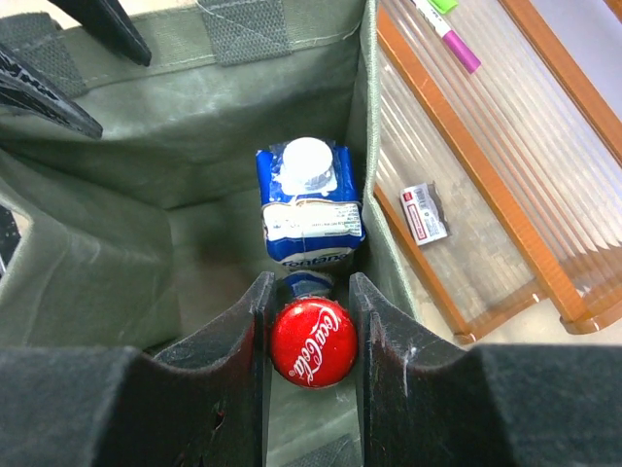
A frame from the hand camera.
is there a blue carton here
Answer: Yes
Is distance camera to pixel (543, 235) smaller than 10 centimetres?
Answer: No
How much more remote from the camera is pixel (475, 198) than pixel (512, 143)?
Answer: 14.8 centimetres
